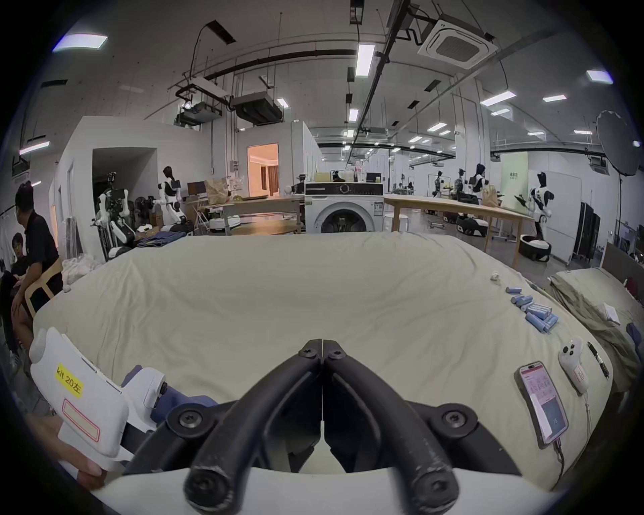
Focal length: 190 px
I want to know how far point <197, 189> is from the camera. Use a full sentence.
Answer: The z-distance from the camera to point <197, 189> is 4.47 m.
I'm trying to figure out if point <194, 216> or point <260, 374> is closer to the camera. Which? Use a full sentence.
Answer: Of point <194, 216> and point <260, 374>, the camera is closer to point <260, 374>.
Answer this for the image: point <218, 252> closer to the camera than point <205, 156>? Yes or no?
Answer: Yes
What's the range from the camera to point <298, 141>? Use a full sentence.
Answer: The camera is separated from point <298, 141> by 5.50 m.
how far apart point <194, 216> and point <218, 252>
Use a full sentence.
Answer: The real-world distance between point <194, 216> and point <218, 252> is approximately 4.35 m.
